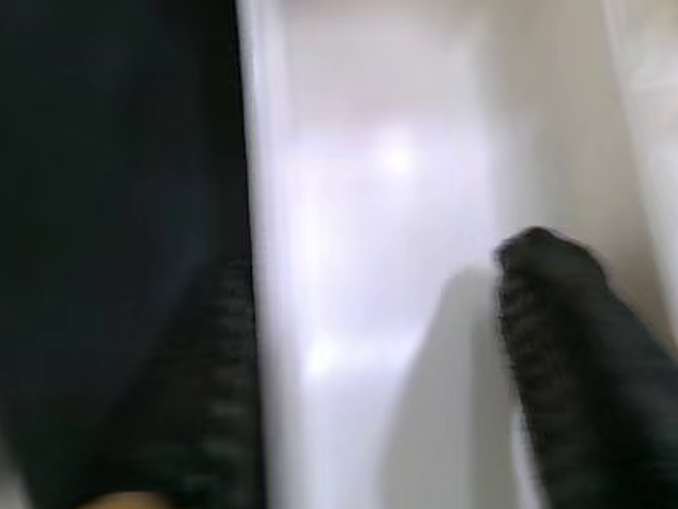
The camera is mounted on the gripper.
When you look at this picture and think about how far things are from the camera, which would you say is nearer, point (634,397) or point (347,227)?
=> Point (634,397) is nearer.
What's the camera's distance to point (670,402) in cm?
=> Point (670,402) sits about 6.1 cm away.
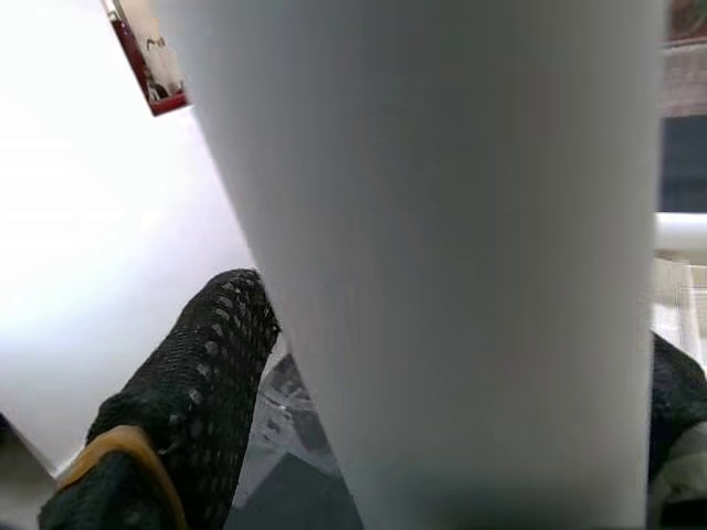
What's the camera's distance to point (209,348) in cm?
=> Point (209,348) sits about 6.7 cm away.
